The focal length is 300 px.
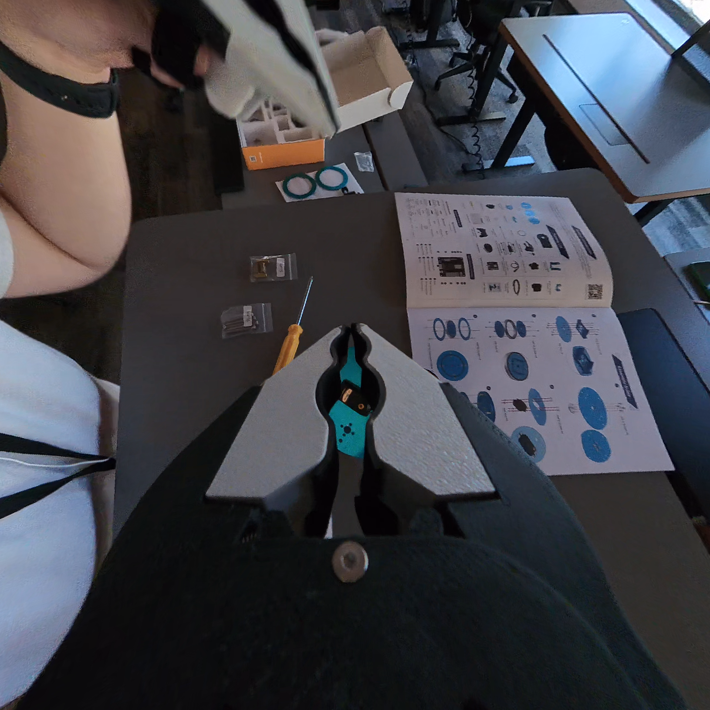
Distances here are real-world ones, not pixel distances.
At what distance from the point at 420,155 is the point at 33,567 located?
268.2 centimetres

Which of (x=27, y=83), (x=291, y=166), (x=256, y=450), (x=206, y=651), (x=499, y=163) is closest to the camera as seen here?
(x=206, y=651)

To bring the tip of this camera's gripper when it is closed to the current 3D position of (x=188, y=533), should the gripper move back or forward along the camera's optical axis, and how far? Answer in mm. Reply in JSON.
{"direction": "back", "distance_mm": 95}

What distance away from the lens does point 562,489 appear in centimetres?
32.3

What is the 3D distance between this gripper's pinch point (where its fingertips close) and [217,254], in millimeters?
335

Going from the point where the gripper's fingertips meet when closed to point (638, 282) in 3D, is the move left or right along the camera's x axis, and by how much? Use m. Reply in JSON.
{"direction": "right", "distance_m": 0.412}

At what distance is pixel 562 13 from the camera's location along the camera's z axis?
3.071 meters

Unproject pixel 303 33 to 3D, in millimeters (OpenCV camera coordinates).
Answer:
(-28, -177, 164)

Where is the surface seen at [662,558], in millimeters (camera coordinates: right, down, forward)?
(314, 208, 305)

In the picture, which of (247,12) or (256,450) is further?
(247,12)

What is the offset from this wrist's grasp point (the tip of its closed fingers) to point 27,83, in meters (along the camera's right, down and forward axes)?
(-0.211, -0.163, 0.041)

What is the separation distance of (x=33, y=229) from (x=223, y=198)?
0.861 meters

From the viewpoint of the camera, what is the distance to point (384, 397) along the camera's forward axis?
0.300ft

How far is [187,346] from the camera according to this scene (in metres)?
0.355

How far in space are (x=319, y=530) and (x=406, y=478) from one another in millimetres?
263

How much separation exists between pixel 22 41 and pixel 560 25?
234.1cm

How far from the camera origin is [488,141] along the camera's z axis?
91.22 inches

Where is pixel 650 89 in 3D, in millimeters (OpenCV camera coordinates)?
(1342, -1208, 1354)

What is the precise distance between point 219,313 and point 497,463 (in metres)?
0.372

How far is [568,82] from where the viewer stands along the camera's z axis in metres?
1.328

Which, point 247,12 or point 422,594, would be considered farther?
point 247,12

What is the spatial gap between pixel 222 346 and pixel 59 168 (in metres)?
0.203

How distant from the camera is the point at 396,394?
9.3cm

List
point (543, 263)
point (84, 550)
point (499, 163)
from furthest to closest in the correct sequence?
point (499, 163) > point (543, 263) > point (84, 550)

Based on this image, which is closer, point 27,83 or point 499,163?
point 27,83

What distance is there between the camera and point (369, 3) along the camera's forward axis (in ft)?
9.587

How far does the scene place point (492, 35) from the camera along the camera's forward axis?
202.1 centimetres
